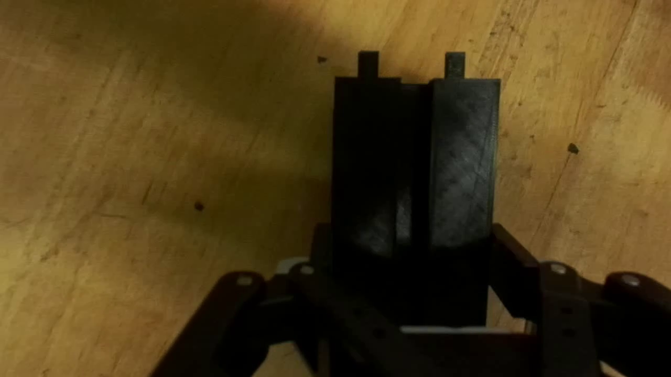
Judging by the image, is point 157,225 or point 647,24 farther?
point 647,24

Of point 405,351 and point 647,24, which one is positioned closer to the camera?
point 405,351

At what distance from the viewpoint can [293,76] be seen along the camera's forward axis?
0.620 ft

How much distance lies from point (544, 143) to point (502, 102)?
32mm

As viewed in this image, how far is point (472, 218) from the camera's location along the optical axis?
146mm

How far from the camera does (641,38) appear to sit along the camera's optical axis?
0.214 m

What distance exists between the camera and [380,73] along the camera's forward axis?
0.195 metres

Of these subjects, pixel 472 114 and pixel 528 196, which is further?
pixel 528 196

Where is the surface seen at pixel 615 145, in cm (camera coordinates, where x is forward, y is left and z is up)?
(21.2, -15.3, 2.5)

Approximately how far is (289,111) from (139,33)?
7.7 centimetres

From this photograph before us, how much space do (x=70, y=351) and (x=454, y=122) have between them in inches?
7.72

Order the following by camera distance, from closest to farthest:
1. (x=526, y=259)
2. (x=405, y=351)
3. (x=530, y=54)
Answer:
(x=405, y=351) → (x=526, y=259) → (x=530, y=54)

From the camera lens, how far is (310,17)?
19.0 cm

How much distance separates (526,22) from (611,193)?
105 millimetres

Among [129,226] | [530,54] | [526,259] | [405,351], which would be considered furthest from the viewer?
[530,54]

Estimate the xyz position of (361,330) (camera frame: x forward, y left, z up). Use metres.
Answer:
(0.087, -0.006, -0.032)

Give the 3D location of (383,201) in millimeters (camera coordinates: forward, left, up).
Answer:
(145, -18, -4)

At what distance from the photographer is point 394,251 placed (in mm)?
147

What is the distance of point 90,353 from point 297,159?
0.431 feet

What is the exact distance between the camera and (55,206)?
17.5 centimetres

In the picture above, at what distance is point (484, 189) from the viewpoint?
0.145 meters

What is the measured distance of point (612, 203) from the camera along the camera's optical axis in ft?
0.696
